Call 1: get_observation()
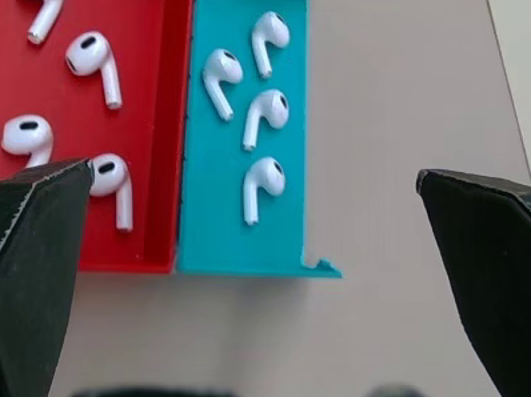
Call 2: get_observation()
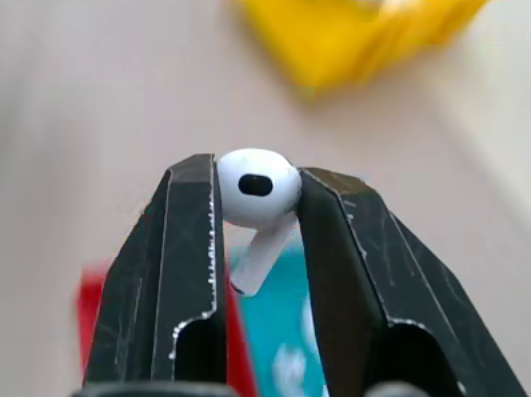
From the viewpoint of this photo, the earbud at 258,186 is 3.7 inches away.
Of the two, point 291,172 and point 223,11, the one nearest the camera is point 291,172.
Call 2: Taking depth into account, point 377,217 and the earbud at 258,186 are 1.0 inches apart.
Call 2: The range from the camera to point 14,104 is 12.1 inches.
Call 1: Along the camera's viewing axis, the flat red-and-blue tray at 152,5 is 8.8 inches out.
